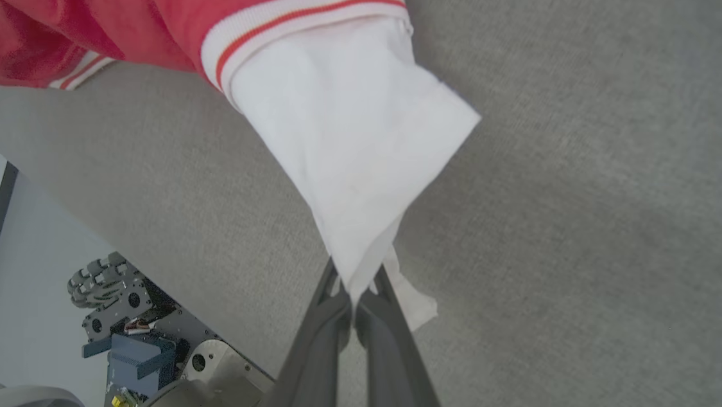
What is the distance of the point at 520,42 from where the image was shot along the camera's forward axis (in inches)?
5.43

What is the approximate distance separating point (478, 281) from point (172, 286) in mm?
199

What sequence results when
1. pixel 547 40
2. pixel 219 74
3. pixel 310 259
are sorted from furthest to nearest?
pixel 310 259 > pixel 547 40 > pixel 219 74

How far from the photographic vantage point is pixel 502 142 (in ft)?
0.468

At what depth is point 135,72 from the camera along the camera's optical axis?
0.203 metres

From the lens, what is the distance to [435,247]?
154 mm

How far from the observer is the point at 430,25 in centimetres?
14.7

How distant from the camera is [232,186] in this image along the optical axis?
0.186 metres

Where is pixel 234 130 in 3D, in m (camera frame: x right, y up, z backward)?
(-0.074, 0.043, -0.181)

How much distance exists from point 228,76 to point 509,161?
12.0 cm

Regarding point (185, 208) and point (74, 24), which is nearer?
point (74, 24)

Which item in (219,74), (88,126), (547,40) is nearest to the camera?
(219,74)

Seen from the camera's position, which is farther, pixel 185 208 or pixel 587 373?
pixel 185 208

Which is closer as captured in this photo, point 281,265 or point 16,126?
point 281,265

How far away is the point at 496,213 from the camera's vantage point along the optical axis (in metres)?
0.146

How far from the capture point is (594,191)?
13.5 centimetres

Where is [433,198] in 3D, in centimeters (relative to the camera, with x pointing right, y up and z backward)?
(3.4, 0.2, -15.3)

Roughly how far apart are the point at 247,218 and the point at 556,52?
174 mm

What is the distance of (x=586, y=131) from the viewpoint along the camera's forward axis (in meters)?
0.134

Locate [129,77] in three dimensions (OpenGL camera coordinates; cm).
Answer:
(-15.8, 8.6, -20.5)

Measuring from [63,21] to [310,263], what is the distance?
0.571 feet

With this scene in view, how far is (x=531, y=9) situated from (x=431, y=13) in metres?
0.042

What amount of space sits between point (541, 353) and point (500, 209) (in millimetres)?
67
